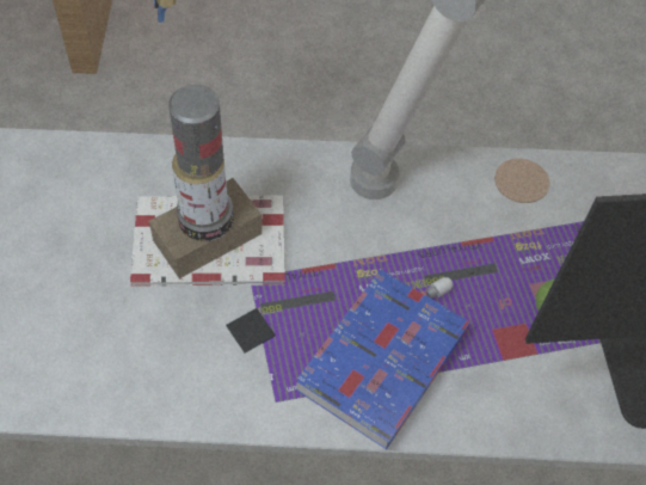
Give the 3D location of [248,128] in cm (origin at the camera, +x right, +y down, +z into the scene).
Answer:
(-21.9, -33.8, 270.2)

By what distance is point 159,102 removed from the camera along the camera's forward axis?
2744mm

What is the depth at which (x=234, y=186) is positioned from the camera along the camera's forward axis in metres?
1.435

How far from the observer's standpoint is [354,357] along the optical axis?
132.7cm

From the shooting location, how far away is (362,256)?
1.460m

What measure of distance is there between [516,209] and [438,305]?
250 millimetres

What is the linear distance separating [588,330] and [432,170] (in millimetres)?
444

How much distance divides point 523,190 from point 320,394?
51.3cm

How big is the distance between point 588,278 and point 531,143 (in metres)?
1.671

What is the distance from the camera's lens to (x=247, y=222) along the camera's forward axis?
55.27 inches

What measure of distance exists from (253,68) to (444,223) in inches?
58.44

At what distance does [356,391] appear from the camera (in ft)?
4.262

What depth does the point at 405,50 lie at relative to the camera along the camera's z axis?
2.896m

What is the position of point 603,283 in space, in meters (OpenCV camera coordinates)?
(0.335, 0.049, 1.114)

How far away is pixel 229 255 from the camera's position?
143.5cm

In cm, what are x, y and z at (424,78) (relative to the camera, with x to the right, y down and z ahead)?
(13.8, -22.4, 125.8)

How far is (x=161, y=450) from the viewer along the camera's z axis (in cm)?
215.9
